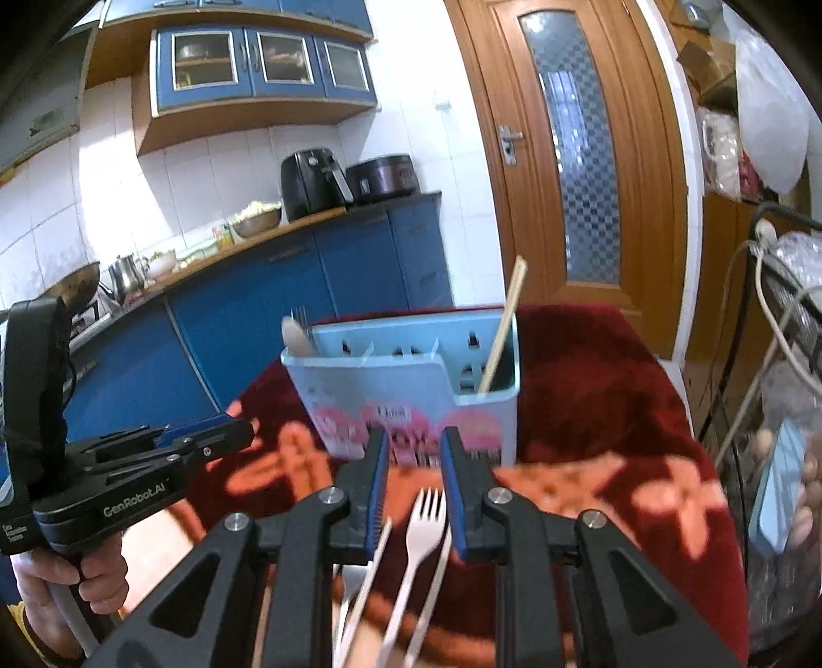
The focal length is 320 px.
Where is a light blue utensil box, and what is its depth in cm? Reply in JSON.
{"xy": [406, 374], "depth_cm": 21.5}
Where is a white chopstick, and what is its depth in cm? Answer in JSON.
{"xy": [355, 615], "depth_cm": 14.8}
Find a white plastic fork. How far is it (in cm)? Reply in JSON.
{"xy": [426, 522], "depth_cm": 21.1}
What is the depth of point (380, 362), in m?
0.217
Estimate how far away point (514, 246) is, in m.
1.321
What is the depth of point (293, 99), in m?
0.838
